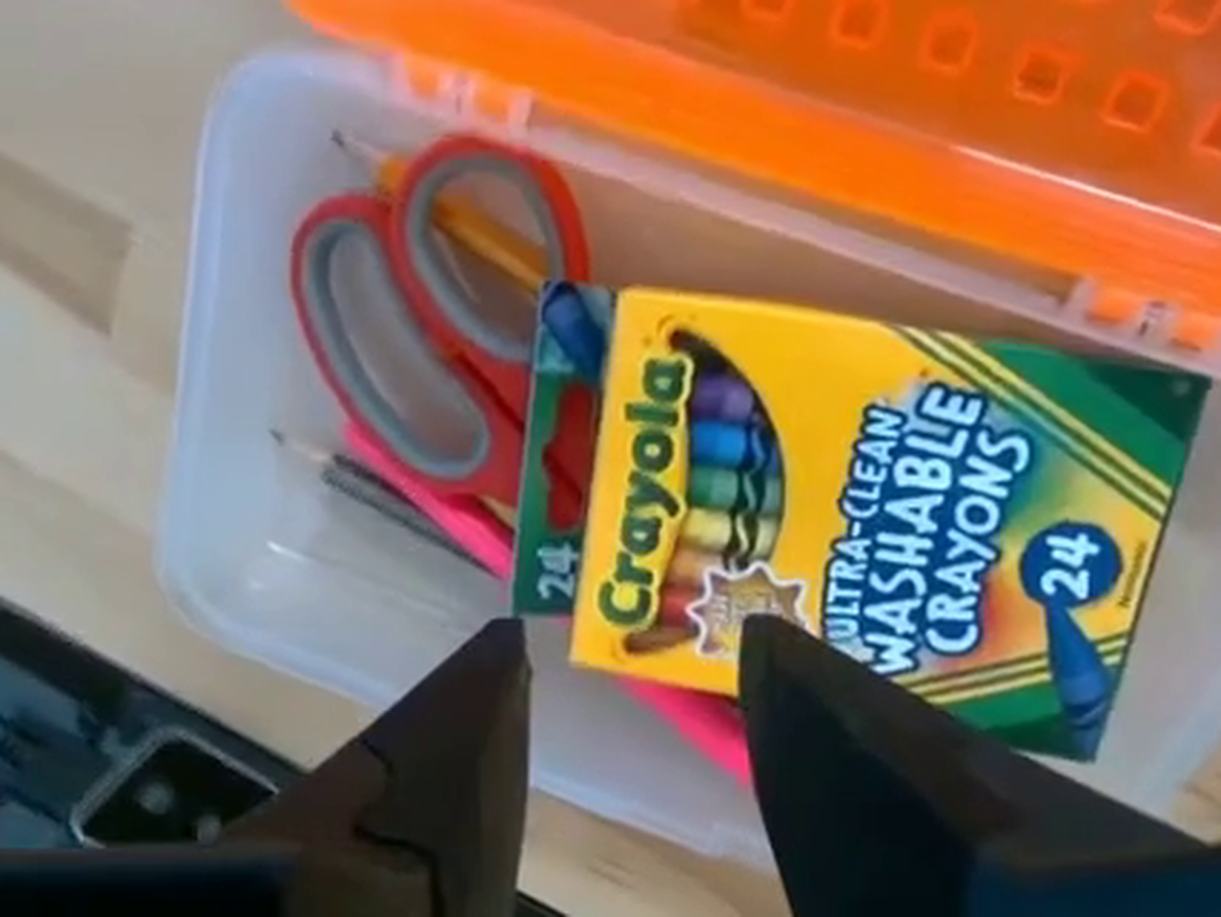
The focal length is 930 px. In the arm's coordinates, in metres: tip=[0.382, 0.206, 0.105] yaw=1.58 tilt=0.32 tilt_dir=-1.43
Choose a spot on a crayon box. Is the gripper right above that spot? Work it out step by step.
Crayon box: at (844, 528)
Spot straight below the gripper: (733, 462)
Gap right in the image ≈ 0.021 m
Gap up in the image ≈ -0.009 m
Image right, in the arm's axes = (cos(yaw), sin(yaw)) = (cos(1.58), sin(1.58)) = (-0.009, 1.000)
Image up, in the arm's axes = (-sin(yaw), cos(yaw)) = (-1.000, -0.009)
Move = gap right × image right + gap up × image up = 0.021 × (-0.009, 1.000) + (-0.009) × (-1.000, -0.009) = (0.009, 0.021) m
Goal = tip + move = (0.382, 0.206) + (0.009, 0.021) = (0.391, 0.227) m
Distance to move = √(0.009² + 0.021²) = 0.023 m
Lined up (within 0.02 m)? 0.023 ≥ 0.02, so no
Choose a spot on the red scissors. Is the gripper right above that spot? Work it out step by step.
Red scissors: at (428, 279)
Spot straight below the gripper: (733, 462)
Gap right in the image ≈ -0.075 m
Gap up in the image ≈ 0.024 m
Image right, in the arm's axes = (cos(yaw), sin(yaw)) = (cos(1.58), sin(1.58)) = (-0.009, 1.000)
Image up, in the arm's axes = (-sin(yaw), cos(yaw)) = (-1.000, -0.009)
Move = gap right × image right + gap up × image up = -0.075 × (-0.009, 1.000) + 0.024 × (-1.000, -0.009) = (-0.023, -0.075) m
Goal = tip + move = (0.382, 0.206) + (-0.023, -0.075) = (0.359, 0.131) m
Distance to move = √((-0.023)² + (-0.075)²) = 0.078 m
Lined up (within 0.02 m)? 0.078 ≥ 0.02, so no
